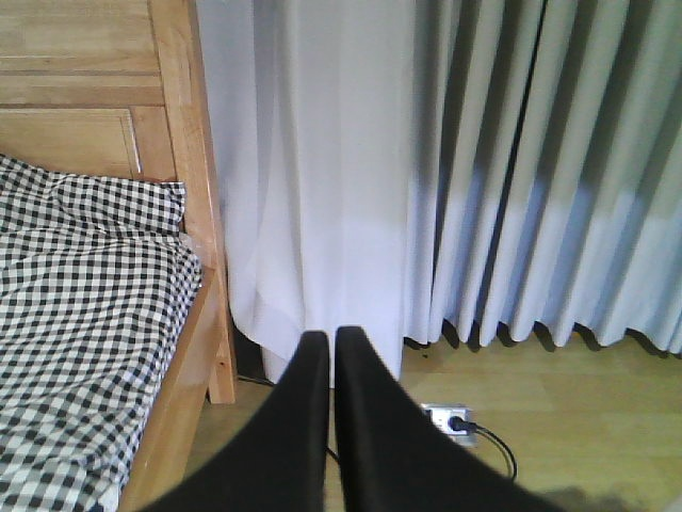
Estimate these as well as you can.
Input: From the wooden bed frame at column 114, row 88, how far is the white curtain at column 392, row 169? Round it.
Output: Roughly 55 centimeters.
